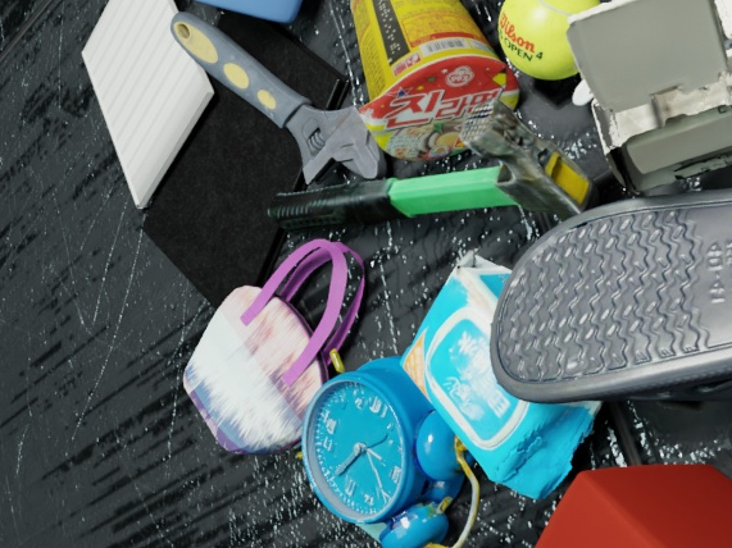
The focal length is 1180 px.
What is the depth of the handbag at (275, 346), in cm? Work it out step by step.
Edges: (328, 239), (227, 451)
Real span ≈ 17.9 cm
Span in the image = √((328 - 227)² + (451 - 239)²) = 235 px
Depth = focal length × real span / span in the image = 1180 × 17.9 / 235 = 89.9 cm
